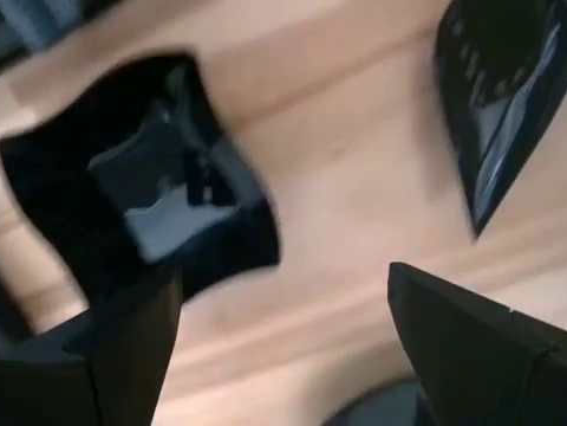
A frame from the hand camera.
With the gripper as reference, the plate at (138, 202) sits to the left.
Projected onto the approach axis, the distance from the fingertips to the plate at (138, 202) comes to 6 cm.
